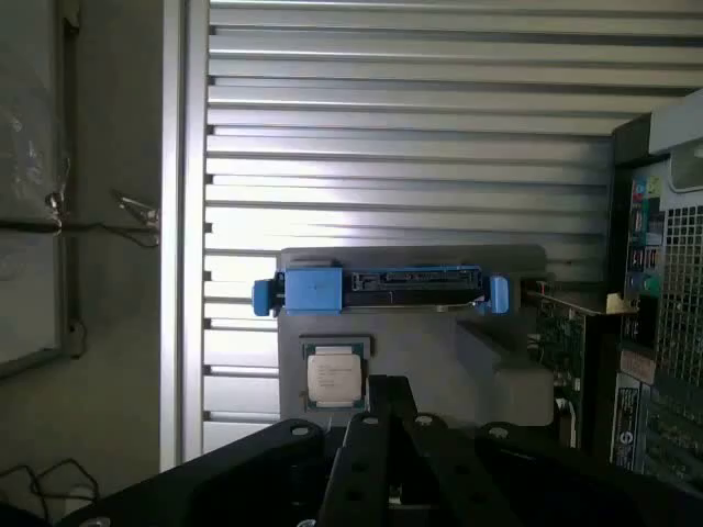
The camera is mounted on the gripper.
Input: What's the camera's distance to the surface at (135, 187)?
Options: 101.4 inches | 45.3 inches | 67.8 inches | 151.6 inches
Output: 45.3 inches
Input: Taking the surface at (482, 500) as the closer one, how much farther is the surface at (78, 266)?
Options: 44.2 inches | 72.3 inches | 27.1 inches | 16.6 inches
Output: 44.2 inches
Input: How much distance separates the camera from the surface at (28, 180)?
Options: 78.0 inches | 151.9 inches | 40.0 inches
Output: 40.0 inches
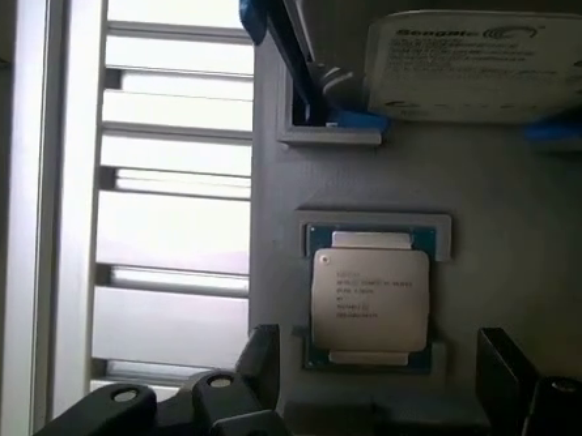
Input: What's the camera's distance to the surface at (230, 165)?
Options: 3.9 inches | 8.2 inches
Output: 8.2 inches
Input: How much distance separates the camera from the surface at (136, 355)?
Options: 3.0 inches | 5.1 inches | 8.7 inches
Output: 8.7 inches
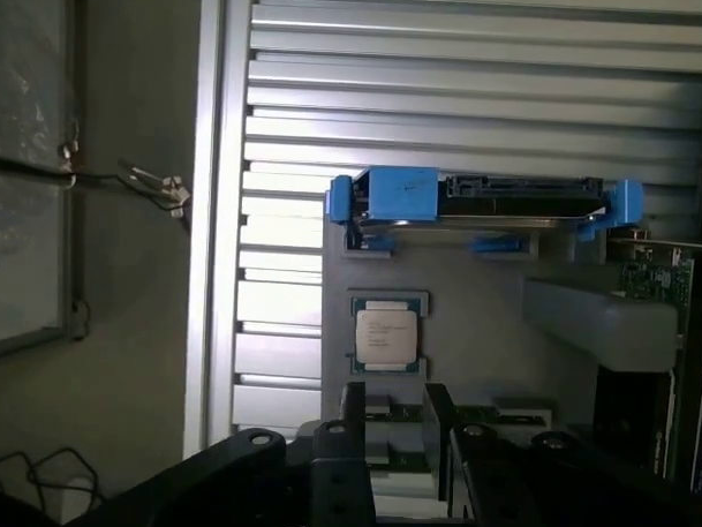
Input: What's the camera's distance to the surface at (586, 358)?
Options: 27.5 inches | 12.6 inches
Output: 12.6 inches
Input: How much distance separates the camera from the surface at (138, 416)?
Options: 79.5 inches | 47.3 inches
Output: 47.3 inches
